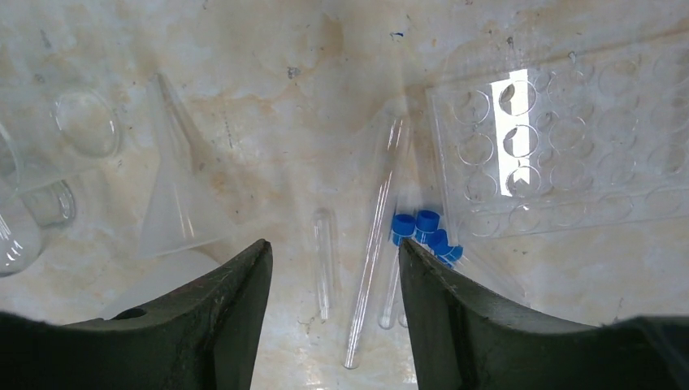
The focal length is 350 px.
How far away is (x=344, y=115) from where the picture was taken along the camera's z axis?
0.20 metres

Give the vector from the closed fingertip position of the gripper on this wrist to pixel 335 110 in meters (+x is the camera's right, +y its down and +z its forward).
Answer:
(-0.001, -0.069, 0.047)

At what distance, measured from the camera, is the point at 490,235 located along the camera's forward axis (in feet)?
0.68

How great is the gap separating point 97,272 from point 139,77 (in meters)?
0.17

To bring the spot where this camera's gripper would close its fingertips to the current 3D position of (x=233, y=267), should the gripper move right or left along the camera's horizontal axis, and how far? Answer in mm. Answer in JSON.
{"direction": "left", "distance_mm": 30}

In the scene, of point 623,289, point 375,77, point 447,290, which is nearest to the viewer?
point 447,290

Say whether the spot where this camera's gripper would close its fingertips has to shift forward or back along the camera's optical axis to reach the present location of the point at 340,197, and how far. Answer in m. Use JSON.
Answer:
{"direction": "forward", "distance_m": 0.066}

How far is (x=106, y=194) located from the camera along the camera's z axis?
0.805ft

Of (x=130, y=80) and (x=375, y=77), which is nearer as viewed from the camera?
(x=375, y=77)

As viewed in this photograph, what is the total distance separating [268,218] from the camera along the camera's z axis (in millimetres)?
230

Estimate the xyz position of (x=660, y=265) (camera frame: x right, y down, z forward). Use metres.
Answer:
(0.180, 0.039, 0.197)

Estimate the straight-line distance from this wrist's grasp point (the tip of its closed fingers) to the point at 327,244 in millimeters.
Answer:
82

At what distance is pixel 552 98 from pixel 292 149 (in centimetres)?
14.1

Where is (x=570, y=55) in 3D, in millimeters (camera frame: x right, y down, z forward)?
(108, -68, 166)

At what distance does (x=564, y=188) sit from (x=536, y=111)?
0.153 feet

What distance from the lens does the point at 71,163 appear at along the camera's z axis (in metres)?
0.24

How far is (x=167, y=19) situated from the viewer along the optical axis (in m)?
0.19

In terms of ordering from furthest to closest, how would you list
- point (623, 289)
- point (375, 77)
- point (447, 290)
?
point (623, 289) → point (375, 77) → point (447, 290)

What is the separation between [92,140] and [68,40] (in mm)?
60

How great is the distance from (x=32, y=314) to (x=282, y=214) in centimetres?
27.1

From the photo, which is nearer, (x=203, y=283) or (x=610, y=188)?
(x=203, y=283)

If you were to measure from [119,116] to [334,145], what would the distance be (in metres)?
0.14

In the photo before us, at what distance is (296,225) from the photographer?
0.23 meters

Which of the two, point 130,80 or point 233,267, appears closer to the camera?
point 233,267

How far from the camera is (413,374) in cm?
26.1

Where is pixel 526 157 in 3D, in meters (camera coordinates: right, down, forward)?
(0.097, -0.022, 0.187)

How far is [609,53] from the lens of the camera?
163mm
